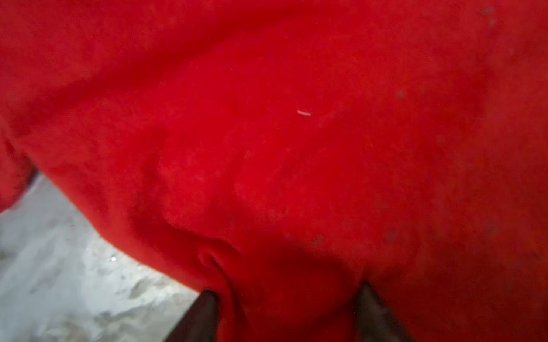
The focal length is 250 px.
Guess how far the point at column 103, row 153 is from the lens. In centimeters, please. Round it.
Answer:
9 centimeters
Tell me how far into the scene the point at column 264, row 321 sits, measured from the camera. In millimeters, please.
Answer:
90 millimeters
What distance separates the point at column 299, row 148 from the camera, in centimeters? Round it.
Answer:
9 centimeters
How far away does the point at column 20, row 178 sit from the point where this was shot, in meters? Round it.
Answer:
0.10 meters
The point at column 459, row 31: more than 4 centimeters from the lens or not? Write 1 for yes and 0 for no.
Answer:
1
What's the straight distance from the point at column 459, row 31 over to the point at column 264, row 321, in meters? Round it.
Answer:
0.12 meters
